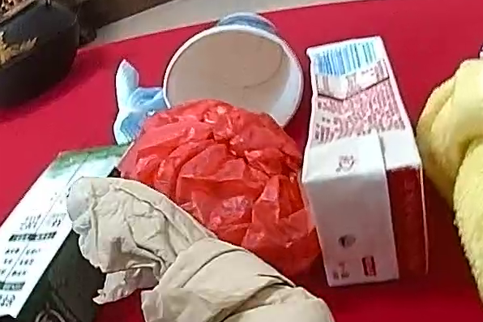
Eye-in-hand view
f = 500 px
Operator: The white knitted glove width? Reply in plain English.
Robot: This photo doesn't show any white knitted glove.
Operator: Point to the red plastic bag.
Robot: (234, 182)
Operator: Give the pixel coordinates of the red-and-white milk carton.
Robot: (364, 182)
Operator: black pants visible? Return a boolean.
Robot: false
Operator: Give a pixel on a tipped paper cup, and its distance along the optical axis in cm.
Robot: (234, 76), 25.1 centimeters
